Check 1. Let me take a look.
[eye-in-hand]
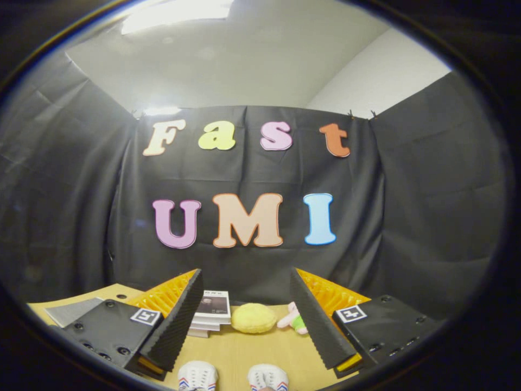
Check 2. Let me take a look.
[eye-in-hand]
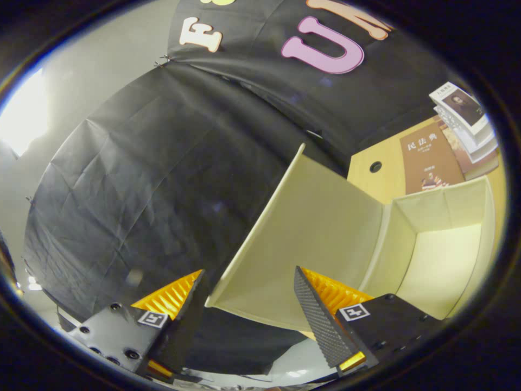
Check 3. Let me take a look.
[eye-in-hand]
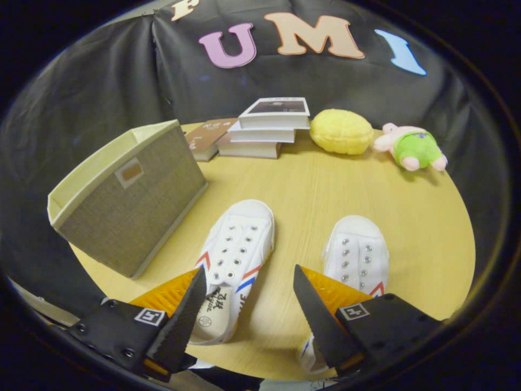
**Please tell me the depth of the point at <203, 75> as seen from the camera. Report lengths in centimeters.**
69.1 cm

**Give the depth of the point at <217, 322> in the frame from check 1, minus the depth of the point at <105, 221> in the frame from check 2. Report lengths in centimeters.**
-10.4 cm

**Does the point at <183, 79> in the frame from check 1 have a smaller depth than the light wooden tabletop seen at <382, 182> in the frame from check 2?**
no

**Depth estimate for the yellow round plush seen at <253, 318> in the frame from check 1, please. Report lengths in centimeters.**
46.8 cm

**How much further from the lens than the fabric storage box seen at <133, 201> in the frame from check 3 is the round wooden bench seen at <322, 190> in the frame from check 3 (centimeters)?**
12.1 cm

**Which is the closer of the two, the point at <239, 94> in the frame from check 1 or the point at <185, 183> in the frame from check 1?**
the point at <185, 183> in the frame from check 1

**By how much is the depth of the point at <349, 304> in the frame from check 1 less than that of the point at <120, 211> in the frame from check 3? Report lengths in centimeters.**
11.3 cm

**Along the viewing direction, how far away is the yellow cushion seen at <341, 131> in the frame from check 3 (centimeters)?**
36.2 cm

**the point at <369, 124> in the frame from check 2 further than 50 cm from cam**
yes

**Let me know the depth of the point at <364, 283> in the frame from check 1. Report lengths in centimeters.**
82.5 cm

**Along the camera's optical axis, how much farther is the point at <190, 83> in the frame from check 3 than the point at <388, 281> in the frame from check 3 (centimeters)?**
56.4 cm

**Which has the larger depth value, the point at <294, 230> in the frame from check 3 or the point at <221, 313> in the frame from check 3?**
the point at <294, 230> in the frame from check 3

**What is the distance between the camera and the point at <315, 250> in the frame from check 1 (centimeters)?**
89.2 cm

